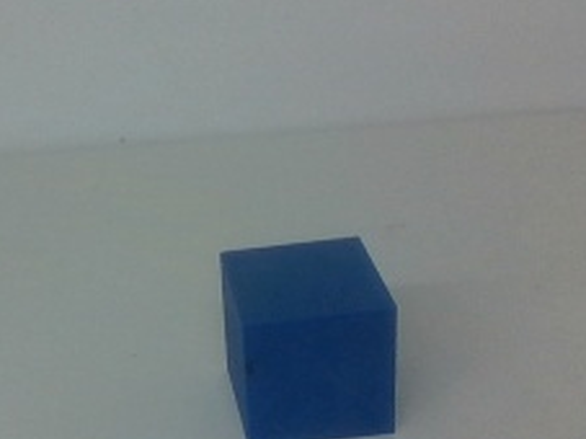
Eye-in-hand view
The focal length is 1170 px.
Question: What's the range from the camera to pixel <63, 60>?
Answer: 62.1 centimetres.

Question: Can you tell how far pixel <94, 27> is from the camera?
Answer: 61.4 centimetres.

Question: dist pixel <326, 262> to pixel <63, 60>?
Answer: 27.3 centimetres.

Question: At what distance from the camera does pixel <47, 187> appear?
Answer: 60.5 centimetres.

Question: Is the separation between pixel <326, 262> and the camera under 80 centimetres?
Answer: Yep.

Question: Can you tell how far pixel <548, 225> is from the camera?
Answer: 53.8 centimetres.

